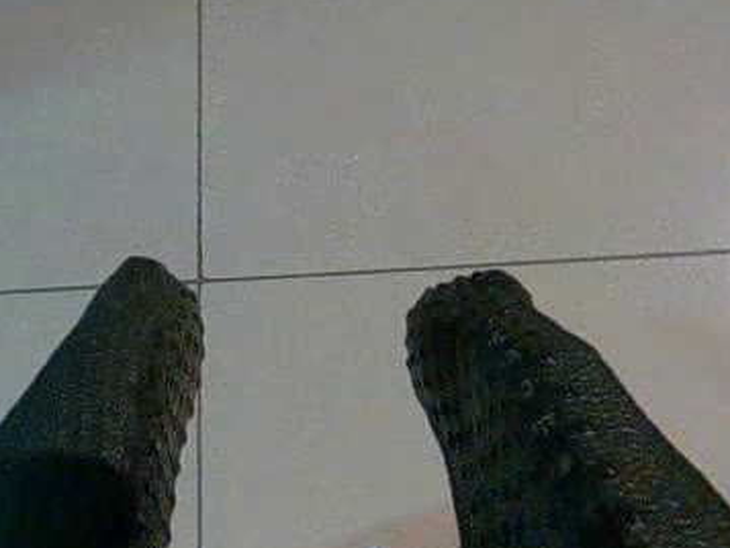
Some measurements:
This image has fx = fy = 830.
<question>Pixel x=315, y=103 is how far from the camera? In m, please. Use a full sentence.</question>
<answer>Relative to the camera, pixel x=315, y=103 sits at a depth of 0.735 m.</answer>
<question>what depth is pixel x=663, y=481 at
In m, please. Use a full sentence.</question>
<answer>The depth at pixel x=663, y=481 is 0.068 m.</answer>
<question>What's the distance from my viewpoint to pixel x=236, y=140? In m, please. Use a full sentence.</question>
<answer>Pixel x=236, y=140 appears at a camera distance of 0.736 m.</answer>
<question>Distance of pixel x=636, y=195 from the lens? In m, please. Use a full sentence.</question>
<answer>Pixel x=636, y=195 has a depth from the camera of 0.692 m.</answer>
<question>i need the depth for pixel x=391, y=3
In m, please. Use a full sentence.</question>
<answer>The camera is separated from pixel x=391, y=3 by 0.746 m.</answer>
